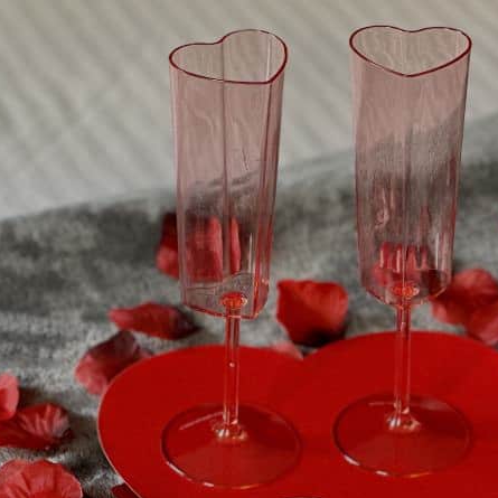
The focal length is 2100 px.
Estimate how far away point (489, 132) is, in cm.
125.1
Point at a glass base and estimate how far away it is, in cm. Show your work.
Location: (231, 451)
Opposite edges: (162, 444), (299, 449)
Apparent span = sqrt((299 - 162)^2 + (449 - 444)^2) = 137 px
Real span: about 6.5 cm
Depth = focal length * real span / apparent span = 2100 * 6.5 / 137 = 99.6 cm
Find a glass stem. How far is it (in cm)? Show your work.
Location: (402, 370)
Opposite edges: (402, 431), (403, 301)
Apparent span = sqrt((403 - 402)^2 + (431 - 301)^2) = 130 px
Real span: about 6.2 cm
Depth = focal length * real span / apparent span = 2100 * 6.2 / 130 = 100.2 cm
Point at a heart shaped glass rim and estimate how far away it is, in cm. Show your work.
Location: (222, 43)
Opposite edges: (169, 59), (287, 57)
Apparent span = sqrt((287 - 169)^2 + (59 - 57)^2) = 118 px
Real span: about 5.1 cm
Depth = focal length * real span / apparent span = 2100 * 5.1 / 118 = 90.8 cm
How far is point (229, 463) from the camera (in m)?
0.99
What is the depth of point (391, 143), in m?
0.93
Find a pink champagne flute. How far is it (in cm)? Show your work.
Location: (226, 242)
Opposite edges: (229, 34), (233, 487)
Apparent span = sqrt((233 - 229)^2 + (487 - 34)^2) = 453 px
Real span: about 20.2 cm
Depth = focal length * real span / apparent span = 2100 * 20.2 / 453 = 93.6 cm
